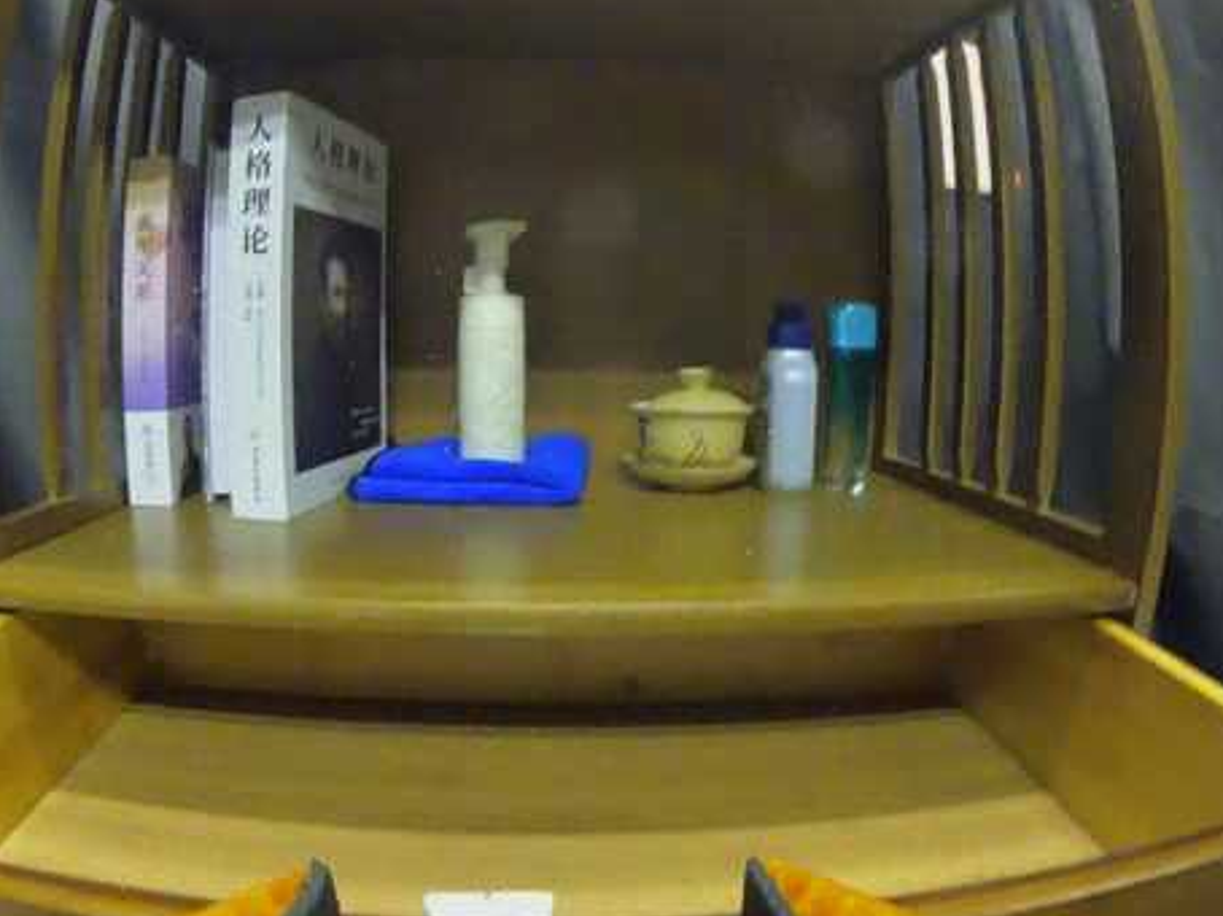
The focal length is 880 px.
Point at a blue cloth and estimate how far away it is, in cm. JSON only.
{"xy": [418, 472], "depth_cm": 54.3}
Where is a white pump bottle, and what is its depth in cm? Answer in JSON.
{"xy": [491, 311], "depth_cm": 56.7}
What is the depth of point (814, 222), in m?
0.654
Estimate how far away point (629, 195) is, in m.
0.649
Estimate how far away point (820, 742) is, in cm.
43.5
